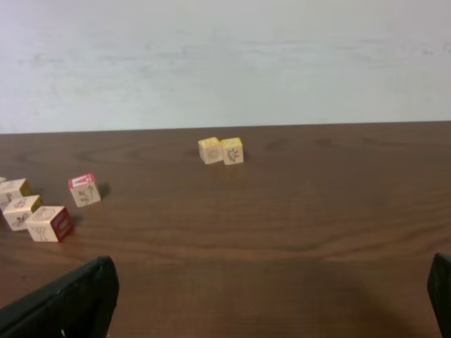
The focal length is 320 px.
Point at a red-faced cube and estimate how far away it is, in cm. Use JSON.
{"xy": [50, 225], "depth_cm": 34.0}
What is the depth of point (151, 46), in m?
0.538
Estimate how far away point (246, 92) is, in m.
0.578
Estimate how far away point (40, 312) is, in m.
0.068
